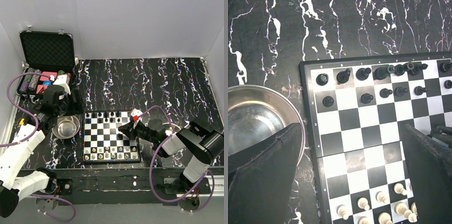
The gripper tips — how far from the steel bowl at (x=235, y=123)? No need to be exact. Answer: 22 cm
